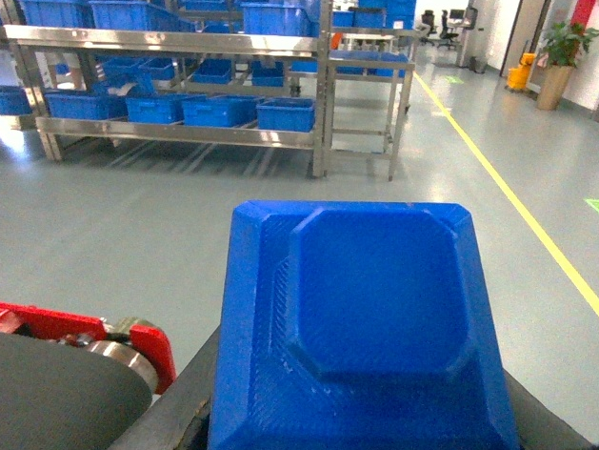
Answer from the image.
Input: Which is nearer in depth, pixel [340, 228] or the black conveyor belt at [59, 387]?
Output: pixel [340, 228]
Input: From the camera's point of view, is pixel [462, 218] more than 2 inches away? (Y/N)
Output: Y
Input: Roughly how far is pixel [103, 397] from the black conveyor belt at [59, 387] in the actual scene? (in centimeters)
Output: roughly 3.8 centimeters
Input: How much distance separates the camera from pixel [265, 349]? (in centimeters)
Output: roughly 6.1 centimeters
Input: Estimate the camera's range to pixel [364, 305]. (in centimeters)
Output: roughly 6.2 centimeters
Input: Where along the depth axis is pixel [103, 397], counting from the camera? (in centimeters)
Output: roughly 34.6 centimeters
